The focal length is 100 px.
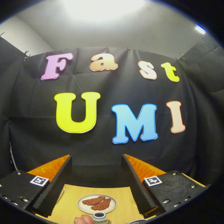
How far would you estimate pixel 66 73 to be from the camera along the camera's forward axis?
70.0 cm

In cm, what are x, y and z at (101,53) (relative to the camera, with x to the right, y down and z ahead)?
(-7.4, -62.5, 80.2)

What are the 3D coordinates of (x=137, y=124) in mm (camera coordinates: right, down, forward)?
(175, 98, 671)

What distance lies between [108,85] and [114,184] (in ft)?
2.714

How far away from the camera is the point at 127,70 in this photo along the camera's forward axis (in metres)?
0.767

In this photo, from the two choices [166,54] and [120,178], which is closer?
[120,178]

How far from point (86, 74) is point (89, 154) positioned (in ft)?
2.136

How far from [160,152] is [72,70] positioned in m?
0.987

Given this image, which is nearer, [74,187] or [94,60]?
[74,187]

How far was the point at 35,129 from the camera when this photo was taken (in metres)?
0.560

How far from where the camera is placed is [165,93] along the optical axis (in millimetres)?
762

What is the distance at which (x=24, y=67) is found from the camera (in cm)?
64.6

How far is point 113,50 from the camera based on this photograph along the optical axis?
2.717ft

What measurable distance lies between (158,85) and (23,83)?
1.172 meters

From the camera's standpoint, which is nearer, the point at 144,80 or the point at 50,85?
the point at 50,85

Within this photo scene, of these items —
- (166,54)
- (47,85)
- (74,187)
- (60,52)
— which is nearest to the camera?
(74,187)

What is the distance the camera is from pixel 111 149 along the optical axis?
24.10 inches

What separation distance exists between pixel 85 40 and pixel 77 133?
2329 millimetres

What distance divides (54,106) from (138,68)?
0.752 m

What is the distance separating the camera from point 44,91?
0.633m

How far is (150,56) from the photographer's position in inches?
33.78

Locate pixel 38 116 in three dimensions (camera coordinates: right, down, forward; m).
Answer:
(-0.512, 0.032, 0.584)

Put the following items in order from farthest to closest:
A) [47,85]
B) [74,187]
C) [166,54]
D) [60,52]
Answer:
[166,54]
[60,52]
[47,85]
[74,187]
